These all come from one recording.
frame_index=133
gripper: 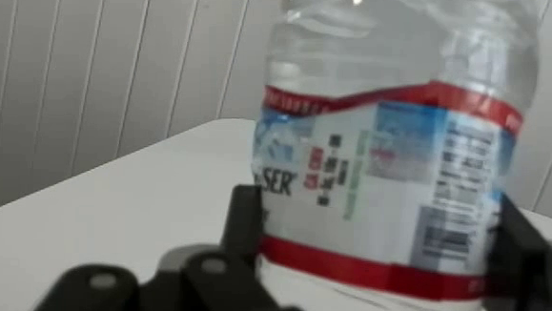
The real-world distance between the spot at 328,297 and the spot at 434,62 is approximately 53 millimeters.
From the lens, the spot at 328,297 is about 148 millimeters away.
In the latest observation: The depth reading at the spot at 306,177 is 149 millimeters.
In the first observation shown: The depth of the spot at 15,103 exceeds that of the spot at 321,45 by 1105 millimeters.
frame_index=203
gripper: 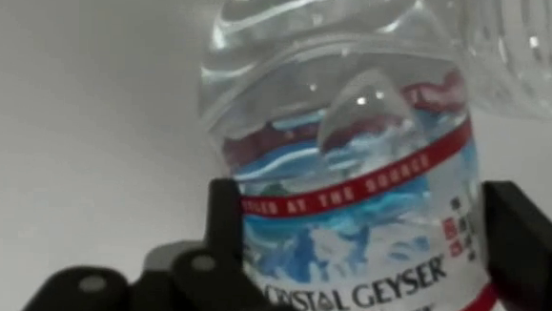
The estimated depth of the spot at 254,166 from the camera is 150 millimeters.
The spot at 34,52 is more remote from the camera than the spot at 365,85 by 31 millimeters.
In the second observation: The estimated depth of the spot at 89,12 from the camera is 178 millimeters.
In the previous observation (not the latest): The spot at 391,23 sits 144 millimeters from the camera.
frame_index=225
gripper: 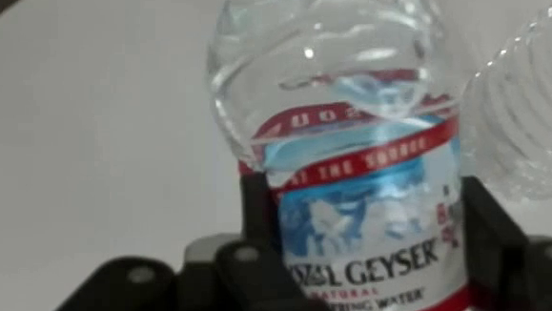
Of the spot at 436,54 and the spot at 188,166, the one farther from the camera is the spot at 188,166.
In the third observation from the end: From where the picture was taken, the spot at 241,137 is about 599 millimeters away.
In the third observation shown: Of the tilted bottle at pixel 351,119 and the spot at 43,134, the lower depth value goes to the tilted bottle at pixel 351,119.
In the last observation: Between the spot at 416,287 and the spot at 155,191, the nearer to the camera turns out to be the spot at 416,287.
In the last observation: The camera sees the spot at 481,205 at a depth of 151 millimeters.
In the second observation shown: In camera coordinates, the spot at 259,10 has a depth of 153 millimeters.
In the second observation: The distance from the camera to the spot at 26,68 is 175 millimeters.
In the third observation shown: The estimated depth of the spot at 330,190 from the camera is 149 millimeters.
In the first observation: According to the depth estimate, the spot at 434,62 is 141 millimeters from the camera.
